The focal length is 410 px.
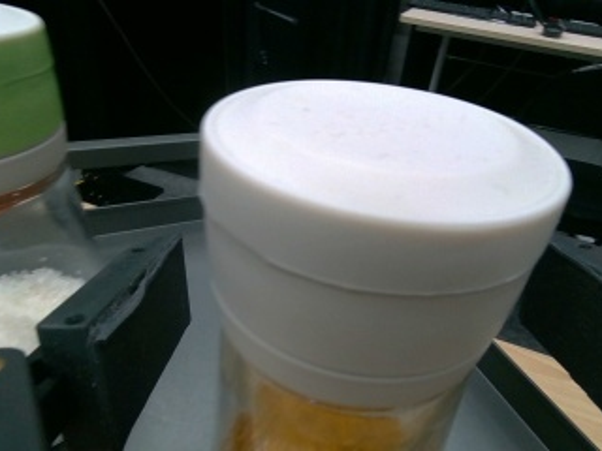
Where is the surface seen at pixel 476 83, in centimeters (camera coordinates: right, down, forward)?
(82.9, -66.9, 188.6)

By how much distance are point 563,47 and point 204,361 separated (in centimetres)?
155.6

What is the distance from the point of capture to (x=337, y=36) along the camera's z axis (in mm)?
2020

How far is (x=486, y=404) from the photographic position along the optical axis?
21.9 cm

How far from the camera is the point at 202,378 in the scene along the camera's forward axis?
23.0 cm

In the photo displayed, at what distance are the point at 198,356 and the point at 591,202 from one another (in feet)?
4.080

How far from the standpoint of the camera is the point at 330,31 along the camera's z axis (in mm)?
1988

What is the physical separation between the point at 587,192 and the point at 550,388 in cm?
117.0

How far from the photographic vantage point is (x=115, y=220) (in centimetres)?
32.4

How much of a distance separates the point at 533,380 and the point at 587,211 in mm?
1091

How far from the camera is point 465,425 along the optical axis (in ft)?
0.687

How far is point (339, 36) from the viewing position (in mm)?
2023

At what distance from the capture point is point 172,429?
0.207 meters

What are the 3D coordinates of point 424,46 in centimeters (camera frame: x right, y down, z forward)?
(59.2, -86.2, 193.1)

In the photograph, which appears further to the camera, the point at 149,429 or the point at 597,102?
the point at 597,102

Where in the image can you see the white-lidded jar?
(371, 264)

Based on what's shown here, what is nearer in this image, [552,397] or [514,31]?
[552,397]
